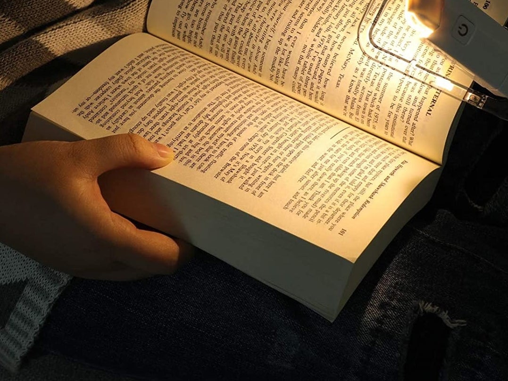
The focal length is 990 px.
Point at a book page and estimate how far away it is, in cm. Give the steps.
Pixel: (244, 143)
Edges: (78, 75), (410, 214)
Span in the image = √((410 − 78)² + (214 − 75)²) = 360 px
Actual span ≈ 16.8 cm
Distance from the camera = focal length × actual span ÷ span in the image = 990 × 16.8 ÷ 360 = 46.2 cm
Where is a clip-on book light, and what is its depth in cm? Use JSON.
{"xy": [454, 47], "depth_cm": 42.3}
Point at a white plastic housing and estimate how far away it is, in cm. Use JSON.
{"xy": [477, 42], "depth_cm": 42.6}
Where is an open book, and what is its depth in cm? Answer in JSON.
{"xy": [276, 100], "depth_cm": 49.0}
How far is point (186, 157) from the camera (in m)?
0.450
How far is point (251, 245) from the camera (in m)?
0.437
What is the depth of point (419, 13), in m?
0.423
